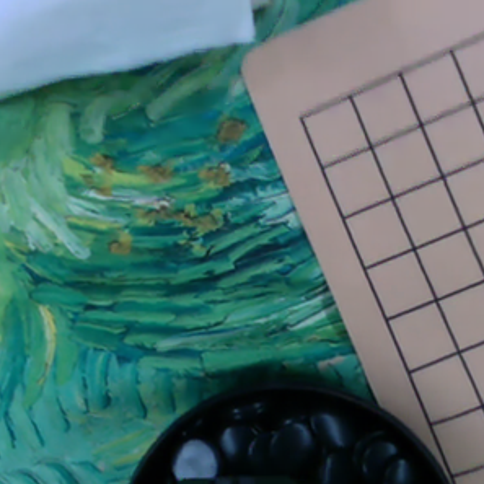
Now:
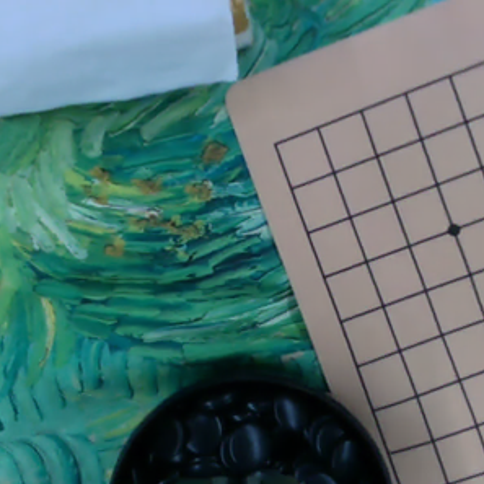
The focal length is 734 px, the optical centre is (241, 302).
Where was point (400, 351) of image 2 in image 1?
[459, 352]
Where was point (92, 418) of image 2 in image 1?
[99, 442]
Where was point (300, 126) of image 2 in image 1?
[329, 94]
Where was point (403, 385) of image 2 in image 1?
[465, 393]
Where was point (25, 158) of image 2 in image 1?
[18, 148]
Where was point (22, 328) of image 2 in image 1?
[18, 340]
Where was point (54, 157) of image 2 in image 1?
[50, 145]
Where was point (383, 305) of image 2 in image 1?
[437, 299]
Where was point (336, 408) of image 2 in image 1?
[385, 417]
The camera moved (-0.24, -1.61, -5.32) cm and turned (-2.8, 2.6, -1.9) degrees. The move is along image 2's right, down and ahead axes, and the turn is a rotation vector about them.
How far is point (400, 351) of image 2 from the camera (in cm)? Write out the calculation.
Match in image 1: (459, 352)
Lens distortion: small
Without the rotation = (459, 352) rotated by (2.8, -2.6, 1.9) degrees = (422, 322)
Disparity in y = 322 - 351 = -29 px
Pixels from centre = 322 - 302 = 20 px
Depth = (focal length * move down - pixels from centre * move ahead) / disparity = (734 * (-1.61) - 20 * (-5.32)) / (-29) = (-1181.74 - (-106.4)) / (-29) = -1075.34 / (-29) = 37.1 cm
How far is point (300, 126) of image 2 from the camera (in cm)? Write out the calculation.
Match in image 1: (329, 94)
Lens distortion: small
Without the rotation = (329, 94) rotated by (2.8, -2.6, 1.9) degrees = (304, 58)
Disparity in y = 58 - 126 = -68 px
Pixels from centre = 58 - 302 = -244 px
Depth = (focal length * move down - pixels from centre * move ahead) / disparity = (734 * (-1.61) - (-244) * (-5.32)) / (-68) = (-1181.74 - 1298.08) / (-68) = -2479.82 / (-68) = 36.5 cm
